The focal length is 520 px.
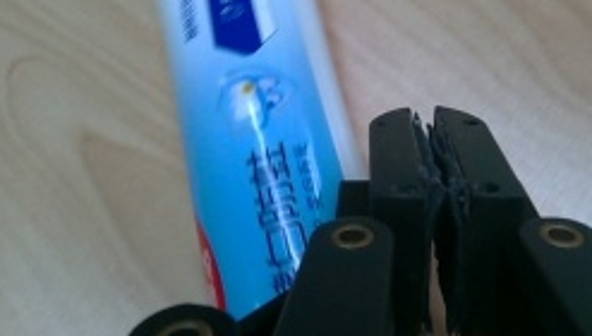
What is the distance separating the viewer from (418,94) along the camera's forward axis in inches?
5.36

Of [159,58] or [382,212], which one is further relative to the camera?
[159,58]

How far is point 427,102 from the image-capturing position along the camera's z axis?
0.134 metres

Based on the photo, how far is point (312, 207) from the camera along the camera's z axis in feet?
0.366

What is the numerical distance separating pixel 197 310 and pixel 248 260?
4.9 cm

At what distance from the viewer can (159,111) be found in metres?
0.159

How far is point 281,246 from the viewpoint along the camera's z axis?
0.104 meters

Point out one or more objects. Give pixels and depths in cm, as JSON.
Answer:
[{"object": "tube", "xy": [240, 75], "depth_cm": 13.2}]

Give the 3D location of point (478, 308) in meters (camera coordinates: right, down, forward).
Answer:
(0.028, 0.022, 0.079)

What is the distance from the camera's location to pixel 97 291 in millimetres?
147

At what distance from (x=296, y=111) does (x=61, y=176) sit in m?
0.077

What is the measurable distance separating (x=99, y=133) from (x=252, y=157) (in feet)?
0.197

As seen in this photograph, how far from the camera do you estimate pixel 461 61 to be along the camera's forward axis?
0.135 m

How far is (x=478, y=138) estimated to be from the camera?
90 mm

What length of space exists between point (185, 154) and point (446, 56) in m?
0.078

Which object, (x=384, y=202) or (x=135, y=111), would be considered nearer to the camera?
(x=384, y=202)

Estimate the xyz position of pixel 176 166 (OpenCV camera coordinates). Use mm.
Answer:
(-32, -1, 152)

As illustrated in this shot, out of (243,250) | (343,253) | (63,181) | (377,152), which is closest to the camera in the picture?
(343,253)
